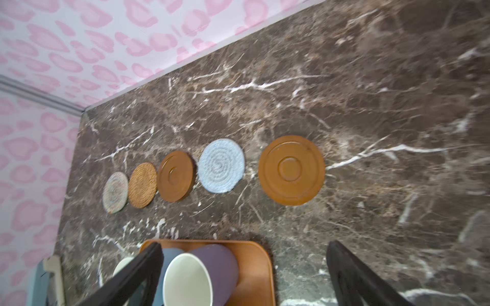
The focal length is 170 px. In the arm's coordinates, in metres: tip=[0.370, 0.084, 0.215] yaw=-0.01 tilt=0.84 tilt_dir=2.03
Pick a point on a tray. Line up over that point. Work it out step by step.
Tray: pixel (254, 290)
Where the gripper would land: (299, 219)
Gap right in the picture ≈ -0.078 m
Gap up in the picture ≈ -0.103 m
Picture right, in the arm's axes = (cos(yaw), sin(yaw)) = (cos(-0.01), sin(-0.01)) = (1.000, -0.010)
Picture up, in the arm's axes = (-sin(yaw), cos(yaw)) = (0.010, 1.000)
Move = gap right * picture right + gap up * picture up = -0.078 * (1.000, -0.010) + (-0.103) * (0.010, 1.000) = (-0.079, -0.102) m
New position = tip + move = (0.370, 0.084) + (-0.079, -0.102) = (0.291, -0.018) m
Distance to move = sqrt((-0.079)^2 + (-0.102)^2) = 0.129 m
Lined up before the move (within 0.02 m)? 0.129 >= 0.02, so no
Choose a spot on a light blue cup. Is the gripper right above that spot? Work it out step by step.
Light blue cup: pixel (169, 253)
Where the gripper would land: (299, 219)
Gap right in the picture ≈ -0.225 m
Gap up in the picture ≈ -0.058 m
Picture right, in the arm's axes = (cos(yaw), sin(yaw)) = (cos(-0.01), sin(-0.01)) = (1.000, -0.010)
Picture up, in the arm's axes = (-sin(yaw), cos(yaw)) = (0.010, 1.000)
Move = gap right * picture right + gap up * picture up = -0.225 * (1.000, -0.010) + (-0.058) * (0.010, 1.000) = (-0.226, -0.056) m
New position = tip + move = (0.370, 0.084) + (-0.226, -0.056) = (0.144, 0.028) m
Distance to move = sqrt((-0.226)^2 + (-0.056)^2) = 0.233 m
Lined up (within 0.02 m)? 0.233 >= 0.02, so no
